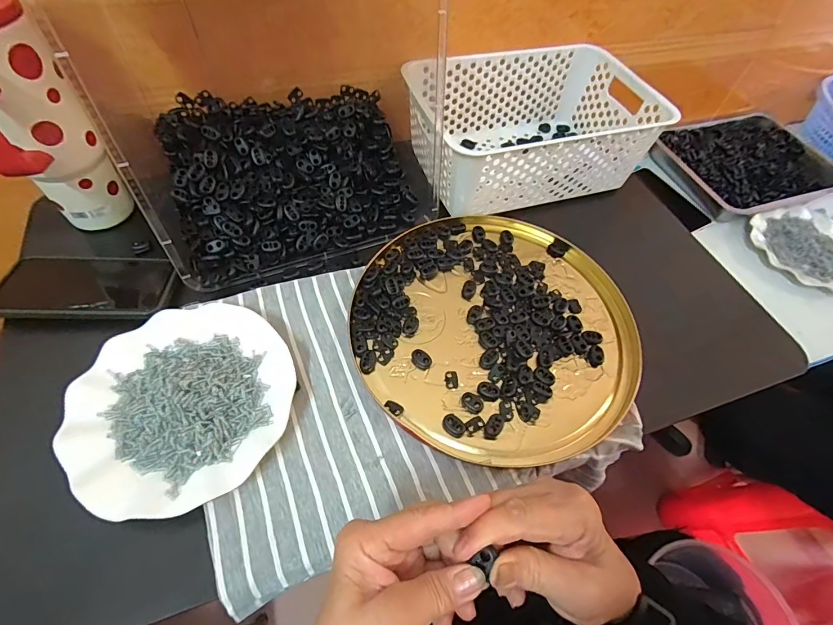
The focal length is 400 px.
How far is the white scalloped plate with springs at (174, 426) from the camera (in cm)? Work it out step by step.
Endpoints: (64, 412), (290, 412)
Actual span ~ 19.9 cm
Span in pixels = 290 - 64 = 226 px
Depth = focal length * actual span / span in pixels = 400 * 19.9 / 226 = 35.2 cm
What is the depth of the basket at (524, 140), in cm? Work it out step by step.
Endpoints: (411, 142), (680, 114)
Actual span ~ 36.4 cm
Span in pixels = sqrt((680 - 411)**2 + (142 - 114)**2) = 270 px
Depth = focal length * actual span / span in pixels = 400 * 36.4 / 270 = 53.9 cm
